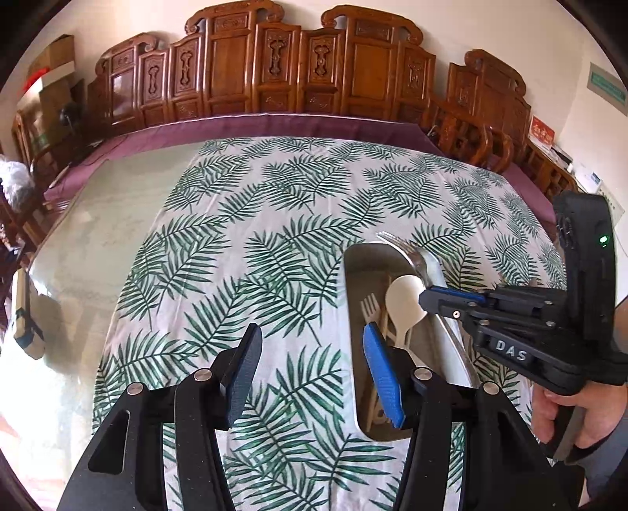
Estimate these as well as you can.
Tell me the distance from the viewpoint to the surface at [311, 312]. Round it. 28cm or so.
Could you tell me how far apart the surface at [502, 199] and the surface at [299, 413] really are? Round it. I get 70cm.
How long would a straight line from the surface at [265, 372] to the surface at [311, 312] be? Round it. Straight line: 9cm.
Does the surface at [265, 372] lie farther from the camera than the surface at [252, 454]? Yep.
